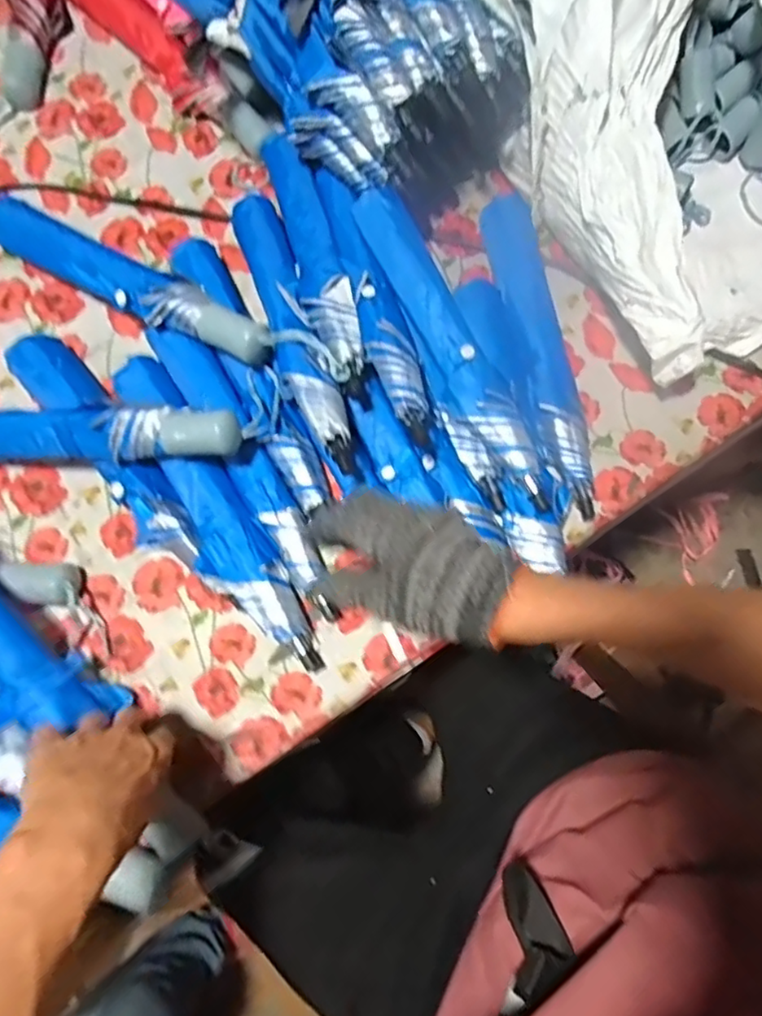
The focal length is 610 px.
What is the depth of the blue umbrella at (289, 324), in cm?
56.9
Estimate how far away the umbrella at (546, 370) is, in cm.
59.6
